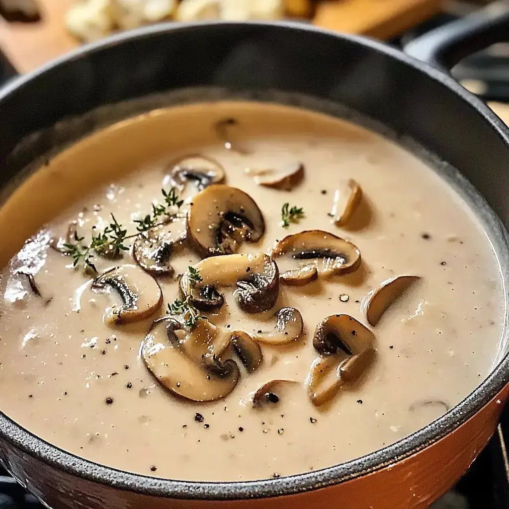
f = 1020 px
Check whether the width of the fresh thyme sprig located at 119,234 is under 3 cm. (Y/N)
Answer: Y
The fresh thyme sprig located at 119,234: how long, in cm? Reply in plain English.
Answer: 5.4 cm, roughly.
